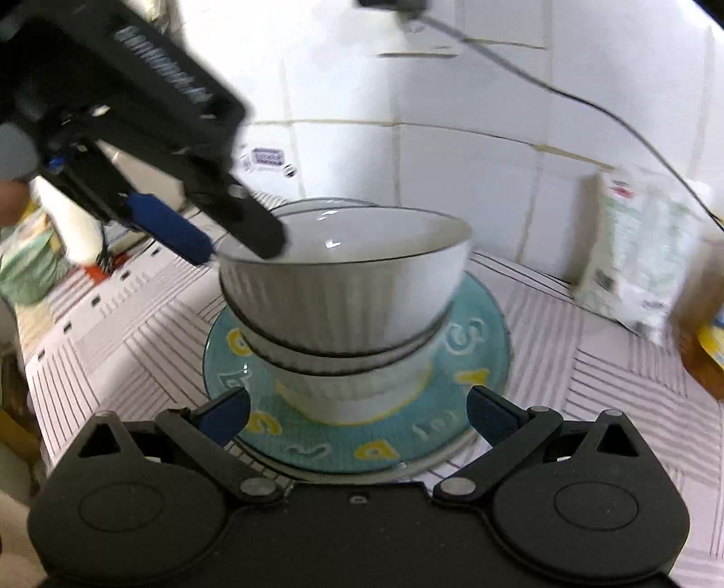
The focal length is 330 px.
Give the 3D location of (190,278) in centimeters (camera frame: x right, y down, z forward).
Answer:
(-21.2, -4.4, 38.6)

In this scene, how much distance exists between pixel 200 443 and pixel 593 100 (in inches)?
13.41

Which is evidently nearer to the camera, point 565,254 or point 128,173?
point 565,254

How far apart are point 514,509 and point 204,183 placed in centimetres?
12.7

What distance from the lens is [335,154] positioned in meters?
0.385

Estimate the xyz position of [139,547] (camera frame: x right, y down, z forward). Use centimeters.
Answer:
(-3.4, 3.6, 3.4)

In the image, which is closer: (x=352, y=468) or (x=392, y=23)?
(x=352, y=468)

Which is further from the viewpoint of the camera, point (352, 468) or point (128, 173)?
point (128, 173)

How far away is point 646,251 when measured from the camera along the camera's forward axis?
205mm

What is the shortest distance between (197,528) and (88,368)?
384mm

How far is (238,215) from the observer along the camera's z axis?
0.400ft

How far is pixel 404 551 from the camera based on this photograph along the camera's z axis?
4.2cm

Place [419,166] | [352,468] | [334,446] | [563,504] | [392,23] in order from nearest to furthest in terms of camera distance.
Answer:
[563,504] < [352,468] < [334,446] < [392,23] < [419,166]

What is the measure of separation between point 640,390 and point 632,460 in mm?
257

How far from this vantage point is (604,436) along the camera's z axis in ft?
0.222

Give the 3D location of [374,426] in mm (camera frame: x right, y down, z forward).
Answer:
(10, 72, 205)

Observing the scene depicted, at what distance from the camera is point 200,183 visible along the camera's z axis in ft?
0.340

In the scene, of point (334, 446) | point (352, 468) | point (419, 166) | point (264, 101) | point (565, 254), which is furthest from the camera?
point (264, 101)

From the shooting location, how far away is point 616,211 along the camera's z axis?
0.705 ft

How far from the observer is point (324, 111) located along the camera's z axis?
1.145 ft

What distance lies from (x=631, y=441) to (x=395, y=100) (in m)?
0.348

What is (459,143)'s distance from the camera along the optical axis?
0.296 meters

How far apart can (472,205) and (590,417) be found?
0.790 ft
